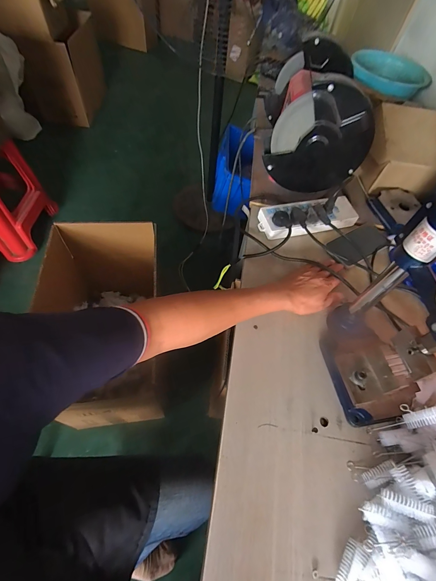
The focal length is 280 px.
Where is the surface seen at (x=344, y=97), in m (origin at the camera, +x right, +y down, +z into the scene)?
(0.243, -0.369, 0.538)

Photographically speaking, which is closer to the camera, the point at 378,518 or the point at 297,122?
the point at 378,518

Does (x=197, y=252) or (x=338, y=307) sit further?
(x=197, y=252)

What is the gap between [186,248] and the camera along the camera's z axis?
1.526 meters

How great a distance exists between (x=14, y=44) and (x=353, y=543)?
2.549 meters

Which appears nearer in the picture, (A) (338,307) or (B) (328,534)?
(B) (328,534)

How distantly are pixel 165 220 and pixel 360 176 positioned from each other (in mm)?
1294

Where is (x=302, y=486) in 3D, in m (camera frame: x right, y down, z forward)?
(0.115, 0.266, 0.360)

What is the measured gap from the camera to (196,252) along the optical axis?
149.1cm

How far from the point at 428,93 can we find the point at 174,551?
189.1 centimetres

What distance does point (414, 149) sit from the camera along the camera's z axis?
29.23 inches

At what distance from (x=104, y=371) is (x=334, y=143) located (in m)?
0.638

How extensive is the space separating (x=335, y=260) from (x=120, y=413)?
74.7cm

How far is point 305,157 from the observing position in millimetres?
641

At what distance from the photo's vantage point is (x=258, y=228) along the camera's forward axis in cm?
64.9

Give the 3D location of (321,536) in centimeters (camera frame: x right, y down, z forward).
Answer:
(13.2, 31.2, 33.3)

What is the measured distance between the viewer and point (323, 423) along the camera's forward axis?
1.372ft

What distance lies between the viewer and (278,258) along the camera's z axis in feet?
1.950

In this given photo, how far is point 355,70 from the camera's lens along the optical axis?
1084 mm

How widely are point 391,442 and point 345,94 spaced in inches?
24.14

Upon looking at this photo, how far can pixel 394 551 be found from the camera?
0.284 meters

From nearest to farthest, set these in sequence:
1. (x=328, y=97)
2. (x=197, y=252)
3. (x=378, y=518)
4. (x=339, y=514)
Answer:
(x=378, y=518), (x=339, y=514), (x=328, y=97), (x=197, y=252)

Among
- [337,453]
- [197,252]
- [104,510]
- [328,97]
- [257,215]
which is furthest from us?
[197,252]
